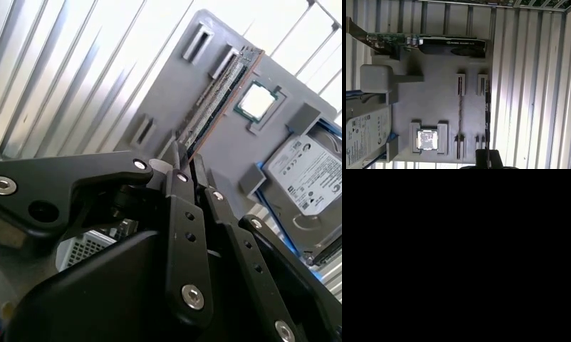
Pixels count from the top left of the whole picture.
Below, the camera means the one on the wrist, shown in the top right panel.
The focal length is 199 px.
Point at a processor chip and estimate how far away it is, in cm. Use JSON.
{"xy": [427, 139], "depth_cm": 33.2}
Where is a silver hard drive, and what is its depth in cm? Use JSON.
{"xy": [355, 140], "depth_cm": 24.3}
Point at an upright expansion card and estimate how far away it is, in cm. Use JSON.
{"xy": [428, 42], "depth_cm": 25.7}
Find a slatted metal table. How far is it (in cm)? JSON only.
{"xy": [538, 98], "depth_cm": 34.3}
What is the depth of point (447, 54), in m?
0.310
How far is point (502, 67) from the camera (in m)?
0.337
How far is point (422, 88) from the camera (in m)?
0.335
